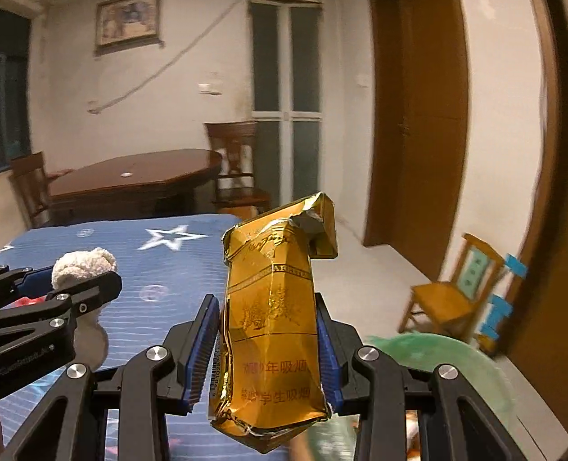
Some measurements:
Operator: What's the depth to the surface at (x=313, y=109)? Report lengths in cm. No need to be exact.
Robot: roughly 234 cm
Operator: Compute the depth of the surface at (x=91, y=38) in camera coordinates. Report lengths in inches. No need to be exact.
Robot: roughly 59 in
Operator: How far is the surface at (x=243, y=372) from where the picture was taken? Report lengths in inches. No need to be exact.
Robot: roughly 3 in
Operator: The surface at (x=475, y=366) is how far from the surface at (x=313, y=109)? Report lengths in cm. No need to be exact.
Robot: roughly 243 cm
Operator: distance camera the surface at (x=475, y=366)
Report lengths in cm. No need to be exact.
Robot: roughly 29 cm
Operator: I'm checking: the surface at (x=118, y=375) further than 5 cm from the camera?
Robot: yes
